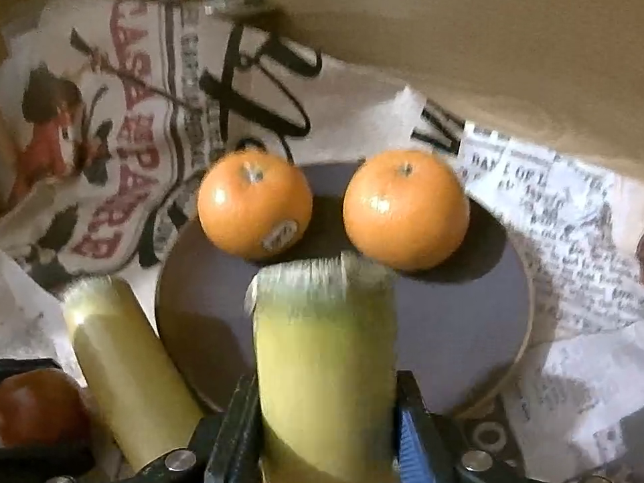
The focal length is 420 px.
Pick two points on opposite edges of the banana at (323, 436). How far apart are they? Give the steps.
Real size ≈ 3.2 cm
Edge pixels: (263, 442), (393, 431)
Size in pixels = √((393 - 263)² + (442 - 431)²) = 130 px
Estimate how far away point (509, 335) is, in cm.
17.8
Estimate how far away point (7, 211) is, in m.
0.32
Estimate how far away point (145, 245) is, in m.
0.26
